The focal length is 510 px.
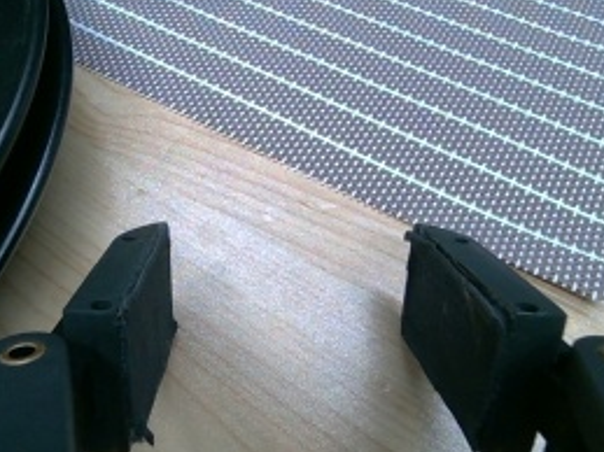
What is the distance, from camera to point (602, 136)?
0.475ft

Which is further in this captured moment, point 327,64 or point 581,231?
point 327,64

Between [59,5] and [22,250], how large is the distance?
0.188ft

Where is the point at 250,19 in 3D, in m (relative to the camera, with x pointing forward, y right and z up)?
(0.160, -0.016, 0.064)

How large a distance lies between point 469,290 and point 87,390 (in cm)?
5.6

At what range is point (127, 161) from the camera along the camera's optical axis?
128mm

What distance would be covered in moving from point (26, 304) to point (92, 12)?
10.0cm

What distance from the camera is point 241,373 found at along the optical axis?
0.335 ft

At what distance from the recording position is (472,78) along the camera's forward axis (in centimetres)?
15.3

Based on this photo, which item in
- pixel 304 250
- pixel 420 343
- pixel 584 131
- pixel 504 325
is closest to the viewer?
pixel 504 325

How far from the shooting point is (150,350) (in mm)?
76

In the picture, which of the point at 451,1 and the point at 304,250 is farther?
the point at 451,1

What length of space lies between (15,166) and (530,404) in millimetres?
93

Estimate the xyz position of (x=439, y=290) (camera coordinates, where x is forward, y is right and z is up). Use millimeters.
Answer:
(85, 22, -10)

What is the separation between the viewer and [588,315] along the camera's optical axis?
0.382 ft

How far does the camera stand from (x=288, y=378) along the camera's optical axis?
0.102 meters

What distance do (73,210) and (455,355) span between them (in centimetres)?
9.2

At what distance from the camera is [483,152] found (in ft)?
0.454

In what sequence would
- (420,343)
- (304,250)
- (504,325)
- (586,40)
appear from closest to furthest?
(504,325), (420,343), (304,250), (586,40)

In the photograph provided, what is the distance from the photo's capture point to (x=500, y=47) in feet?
0.529

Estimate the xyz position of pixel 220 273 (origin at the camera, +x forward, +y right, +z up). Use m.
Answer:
(0.113, -0.019, -0.011)

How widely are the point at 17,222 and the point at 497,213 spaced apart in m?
0.107
